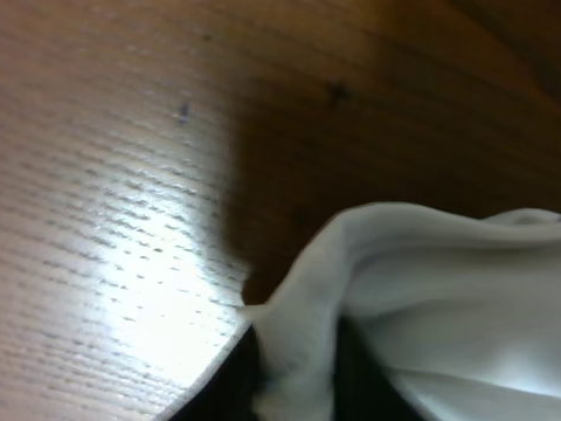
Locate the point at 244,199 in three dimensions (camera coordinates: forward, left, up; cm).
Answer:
(10.2, 0.9, 0.3)

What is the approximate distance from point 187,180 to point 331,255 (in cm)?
4.2

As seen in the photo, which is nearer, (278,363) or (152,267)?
(278,363)

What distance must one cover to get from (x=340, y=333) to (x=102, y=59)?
8.4cm

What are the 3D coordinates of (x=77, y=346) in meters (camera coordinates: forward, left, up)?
(0.114, 0.059, -0.040)

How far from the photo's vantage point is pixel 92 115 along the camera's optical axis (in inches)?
3.74

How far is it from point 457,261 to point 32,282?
0.377ft

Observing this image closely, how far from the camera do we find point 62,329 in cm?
11.2

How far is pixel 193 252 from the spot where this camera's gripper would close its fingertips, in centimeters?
3.8

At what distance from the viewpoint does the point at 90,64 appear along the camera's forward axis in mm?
92

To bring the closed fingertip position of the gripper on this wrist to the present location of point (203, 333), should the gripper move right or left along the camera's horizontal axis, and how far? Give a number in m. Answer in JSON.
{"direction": "left", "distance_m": 0.027}

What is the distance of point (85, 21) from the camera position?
89 mm

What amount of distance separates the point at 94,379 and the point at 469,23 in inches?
5.67

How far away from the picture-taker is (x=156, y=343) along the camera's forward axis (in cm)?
11.4

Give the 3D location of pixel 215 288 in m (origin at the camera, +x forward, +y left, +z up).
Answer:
(0.109, 0.018, -0.022)

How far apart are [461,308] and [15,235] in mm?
120

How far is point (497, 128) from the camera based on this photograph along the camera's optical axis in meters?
0.097

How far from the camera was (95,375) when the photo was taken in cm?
11.7

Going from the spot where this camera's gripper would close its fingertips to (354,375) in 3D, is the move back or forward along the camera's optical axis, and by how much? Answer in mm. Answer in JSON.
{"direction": "back", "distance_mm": 28}

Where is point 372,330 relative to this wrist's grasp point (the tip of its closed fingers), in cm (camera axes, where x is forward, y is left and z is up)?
(0.6, -2.0, 0.2)

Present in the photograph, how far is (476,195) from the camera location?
4.03 inches

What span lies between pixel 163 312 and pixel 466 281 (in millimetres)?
85

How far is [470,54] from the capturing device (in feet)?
0.301
